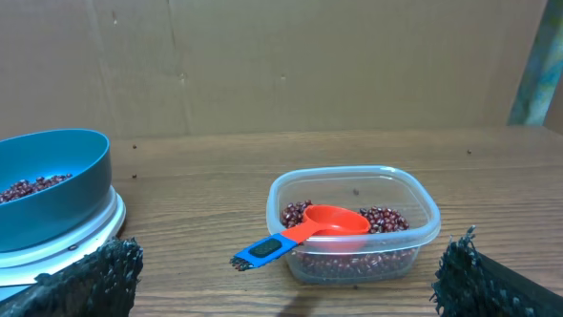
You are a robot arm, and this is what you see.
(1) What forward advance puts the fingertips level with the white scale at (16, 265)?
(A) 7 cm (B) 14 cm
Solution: B
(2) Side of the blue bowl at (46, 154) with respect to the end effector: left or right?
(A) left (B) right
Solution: A
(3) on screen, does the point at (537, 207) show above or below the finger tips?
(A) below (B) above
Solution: B
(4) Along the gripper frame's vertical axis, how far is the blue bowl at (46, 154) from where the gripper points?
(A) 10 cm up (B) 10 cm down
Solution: B
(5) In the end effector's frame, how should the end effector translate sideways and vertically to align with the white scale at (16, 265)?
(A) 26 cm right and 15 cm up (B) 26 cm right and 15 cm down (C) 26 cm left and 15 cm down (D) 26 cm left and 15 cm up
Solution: C
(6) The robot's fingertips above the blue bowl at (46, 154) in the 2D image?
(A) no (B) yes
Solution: A
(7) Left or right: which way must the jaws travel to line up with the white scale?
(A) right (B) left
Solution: B
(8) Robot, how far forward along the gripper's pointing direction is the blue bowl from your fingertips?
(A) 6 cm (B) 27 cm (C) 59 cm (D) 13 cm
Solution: B
